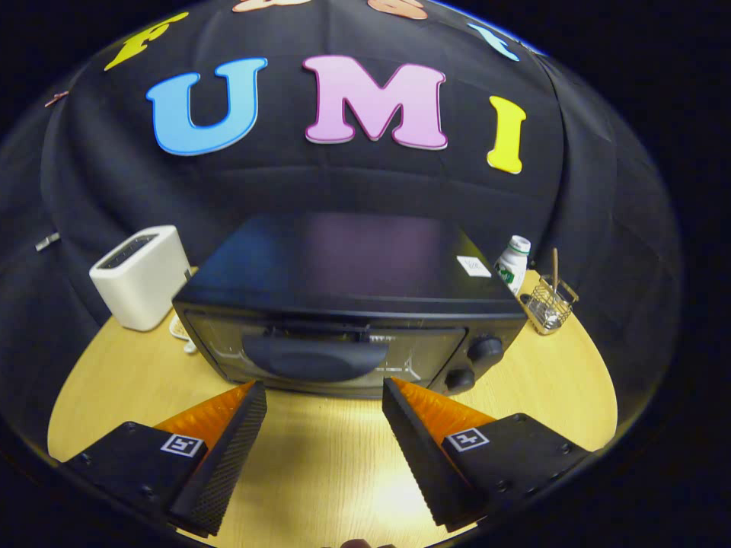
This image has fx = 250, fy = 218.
What's the range from the camera to the spot at (260,206) in cm? -> 61.0cm
Estimate the distance between the camera and the black toaster oven at (349,304). Answer in cm. -> 18.7cm
Estimate the camera's range to the spot at (296,167). Answer in cm. -> 57.6cm
How far does the spot at (405,440) lie from the point of view of this shot in cm? -> 9.4cm
Now determine: the white toaster at (142,275) or the wooden table at (318,464), which is farther from the camera? -> the white toaster
